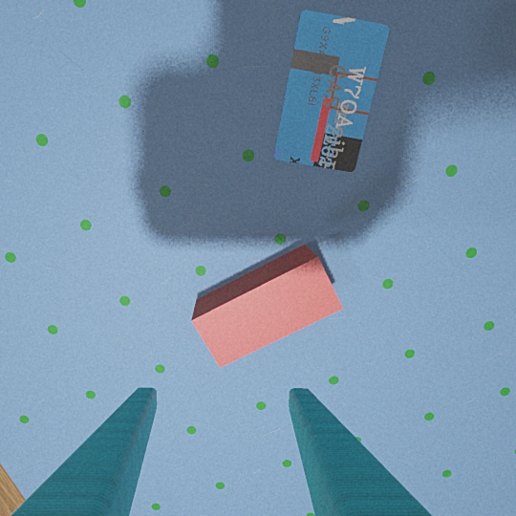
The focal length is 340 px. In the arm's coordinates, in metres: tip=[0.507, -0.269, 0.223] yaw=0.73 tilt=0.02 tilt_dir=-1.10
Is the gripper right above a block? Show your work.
Block: pixel (265, 306)
Going straight down, the gripper lands at: (224, 269)
Offset right in the image ≈ 0.026 m
Offset up in the image ≈ -0.013 m
Image right, in the arm's axes = (cos(yaw), sin(yaw)) = (cos(0.73), sin(0.73)) = (0.745, 0.667)
Image up, in the arm's axes = (-sin(yaw), cos(yaw)) = (-0.667, 0.745)
Move = offset right × image right + offset up × image up = 0.026 × (0.745, 0.667) + (-0.013) × (-0.667, 0.745) = (0.028, 0.008) m
Goal = tip + move = (0.507, -0.269) + (0.028, 0.008) = (0.535, -0.261) m
Length of the move = √(0.028² + 0.008²) = 0.029 m
Lined up (within 0.02 m)? 0.029 ≥ 0.02, so no
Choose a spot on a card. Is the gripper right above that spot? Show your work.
Card: pixel (330, 90)
Going straight down, the gripper lands at: (224, 269)
Offset right in the image ≈ 0.066 m
Offset up in the image ≈ 0.116 m
Image right, in the arm's axes = (cos(yaw), sin(yaw)) = (cos(0.73), sin(0.73)) = (0.745, 0.667)
Image up, in the arm's axes = (-sin(yaw), cos(yaw)) = (-0.667, 0.745)
Move = offset right × image right + offset up × image up = 0.066 × (0.745, 0.667) + 0.116 × (-0.667, 0.745) = (-0.028, 0.130) m
Goal = tip + move = (0.507, -0.269) + (-0.028, 0.130) = (0.479, -0.139) m
Length of the move = √((-0.028)² + 0.130²) = 0.133 m
Lined up (within 0.02 m)? 0.133 ≥ 0.02, so no
